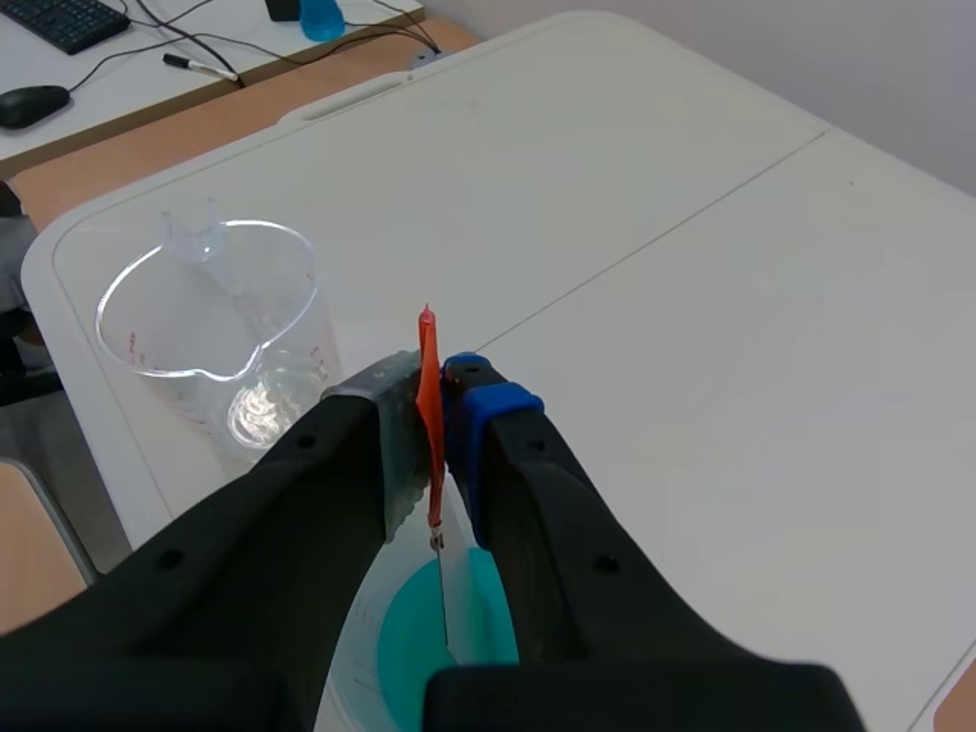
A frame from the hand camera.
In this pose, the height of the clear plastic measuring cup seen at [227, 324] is 0.094 meters.
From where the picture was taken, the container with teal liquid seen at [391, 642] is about 0.240 meters away.
